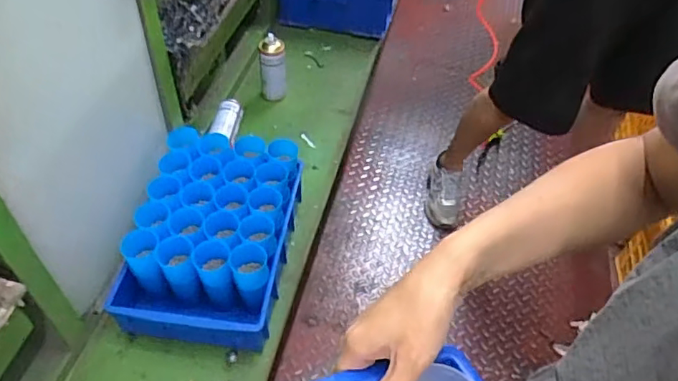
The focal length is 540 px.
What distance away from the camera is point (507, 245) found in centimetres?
38.6

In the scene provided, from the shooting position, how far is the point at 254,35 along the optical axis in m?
1.429

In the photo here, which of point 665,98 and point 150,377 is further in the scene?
point 150,377

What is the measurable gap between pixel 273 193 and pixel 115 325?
0.363 m

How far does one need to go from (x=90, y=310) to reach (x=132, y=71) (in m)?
0.439

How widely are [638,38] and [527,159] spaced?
27.83 inches

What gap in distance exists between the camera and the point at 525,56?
3.788ft

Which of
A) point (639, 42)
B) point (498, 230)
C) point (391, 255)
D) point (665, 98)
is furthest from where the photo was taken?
point (391, 255)

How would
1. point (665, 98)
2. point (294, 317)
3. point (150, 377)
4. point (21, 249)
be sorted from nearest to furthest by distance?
point (665, 98) < point (21, 249) < point (150, 377) < point (294, 317)

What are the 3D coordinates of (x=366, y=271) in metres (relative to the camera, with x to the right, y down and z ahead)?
(0.078, 0.229, 1.514)

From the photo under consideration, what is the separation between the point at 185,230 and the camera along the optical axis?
3.151 feet

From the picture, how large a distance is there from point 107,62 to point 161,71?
0.396ft

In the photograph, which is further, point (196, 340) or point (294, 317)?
point (294, 317)

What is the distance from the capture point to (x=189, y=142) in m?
1.040

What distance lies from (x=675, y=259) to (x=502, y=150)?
5.209ft

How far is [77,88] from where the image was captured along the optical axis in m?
0.891

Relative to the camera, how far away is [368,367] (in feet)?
1.270

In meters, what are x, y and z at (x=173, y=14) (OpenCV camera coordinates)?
(-0.316, -0.335, 1.027)

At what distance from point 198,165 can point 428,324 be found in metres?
0.747

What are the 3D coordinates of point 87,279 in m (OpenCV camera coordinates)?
(-0.456, 0.162, 0.977)

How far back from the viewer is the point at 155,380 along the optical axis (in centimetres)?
90.0

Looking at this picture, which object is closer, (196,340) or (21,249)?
(21,249)

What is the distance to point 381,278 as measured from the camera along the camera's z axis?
4.960 ft
